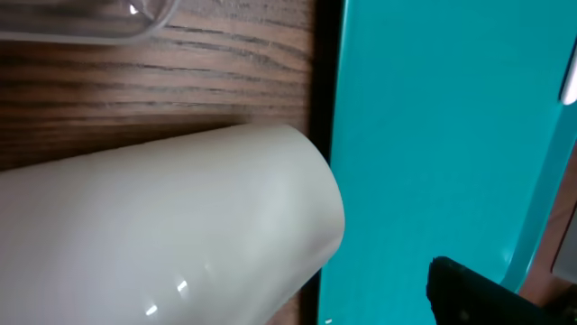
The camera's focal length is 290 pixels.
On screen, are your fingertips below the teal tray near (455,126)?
Yes.

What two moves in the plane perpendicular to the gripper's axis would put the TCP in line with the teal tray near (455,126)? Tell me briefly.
Just 11.7 cm right and 0.5 cm up.

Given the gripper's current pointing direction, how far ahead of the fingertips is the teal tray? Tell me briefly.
12.4 cm ahead.

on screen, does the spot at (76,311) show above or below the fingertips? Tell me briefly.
In the photo, the spot at (76,311) is below the fingertips.

